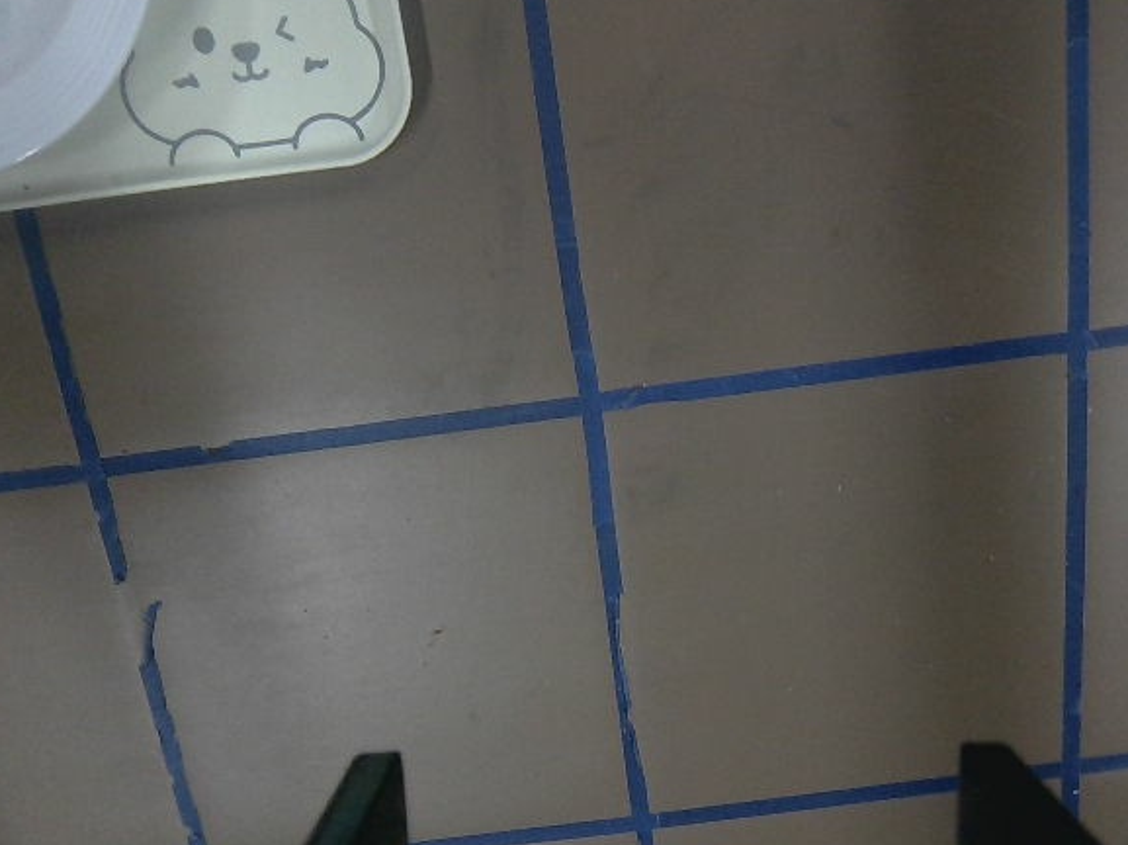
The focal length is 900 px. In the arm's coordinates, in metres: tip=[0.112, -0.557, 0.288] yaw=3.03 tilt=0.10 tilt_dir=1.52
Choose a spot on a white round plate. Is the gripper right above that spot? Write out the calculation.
White round plate: at (59, 30)
Spot straight below the gripper: (630, 444)
Gap right in the picture ≈ -0.238 m
Gap up in the picture ≈ 0.188 m
Picture right, in the arm's axes = (cos(yaw), sin(yaw)) = (cos(3.03), sin(3.03)) = (-0.994, 0.111)
Picture up, in the arm's axes = (-sin(yaw), cos(yaw)) = (-0.111, -0.994)
Move = gap right · picture right + gap up · picture up = -0.238 · (-0.994, 0.111) + 0.188 · (-0.111, -0.994) = (0.216, -0.213) m
New position = tip + move = (0.112, -0.557) + (0.216, -0.213) = (0.328, -0.770) m
Distance to move = √(0.216² + (-0.213)²) = 0.303 m
Lined up (within 0.02 m)? 0.303 ≥ 0.02, so no
